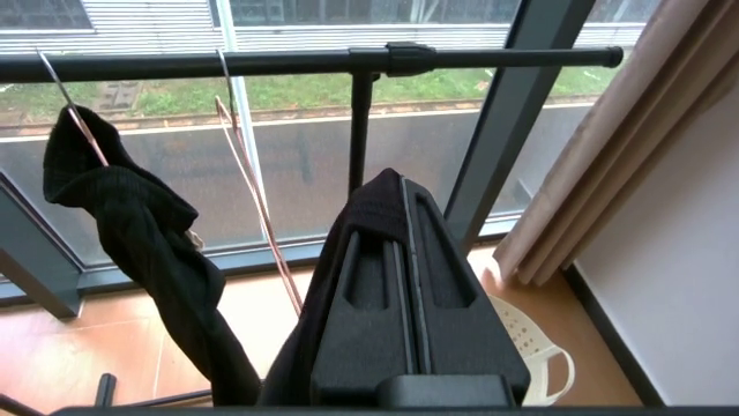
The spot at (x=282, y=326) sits 144.0 cm from the camera.
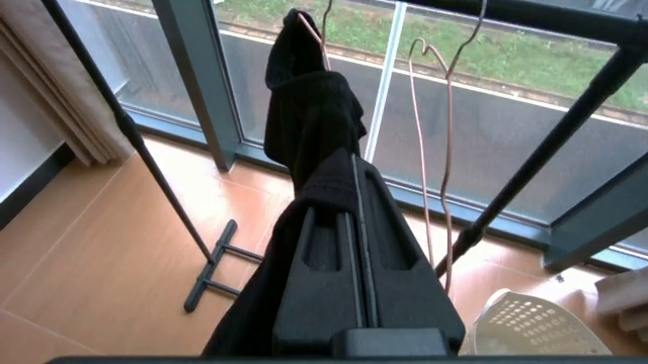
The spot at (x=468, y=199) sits 151.5 cm from the camera.
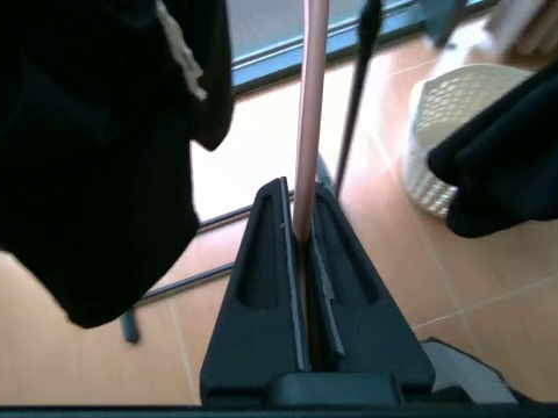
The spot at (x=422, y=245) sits 120.5 cm from the camera.
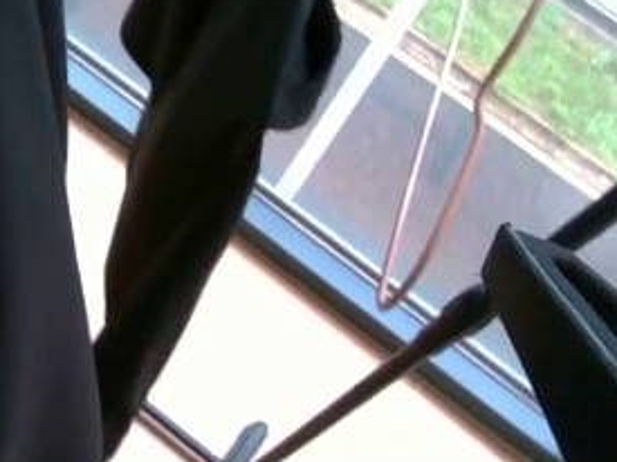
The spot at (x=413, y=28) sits 121.2 cm from the camera.
